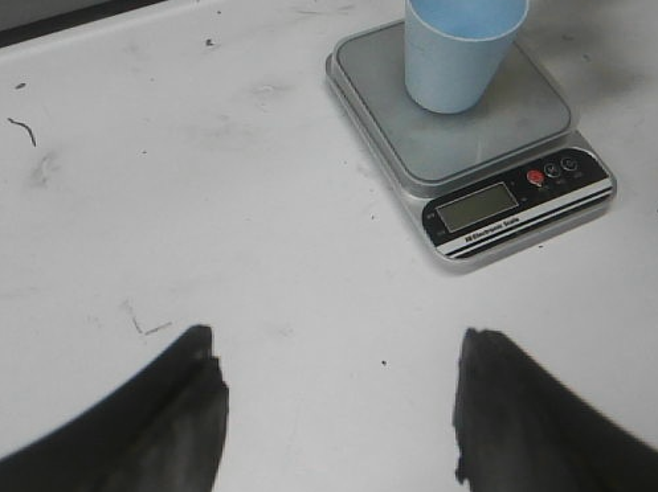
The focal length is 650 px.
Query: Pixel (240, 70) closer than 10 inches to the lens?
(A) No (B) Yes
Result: A
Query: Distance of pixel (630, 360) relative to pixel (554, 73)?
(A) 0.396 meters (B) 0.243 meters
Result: B
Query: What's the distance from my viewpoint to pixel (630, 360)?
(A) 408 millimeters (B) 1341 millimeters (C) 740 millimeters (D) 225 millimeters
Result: A
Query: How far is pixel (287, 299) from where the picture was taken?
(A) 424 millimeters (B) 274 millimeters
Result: A
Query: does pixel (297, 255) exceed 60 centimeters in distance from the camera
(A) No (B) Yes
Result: A
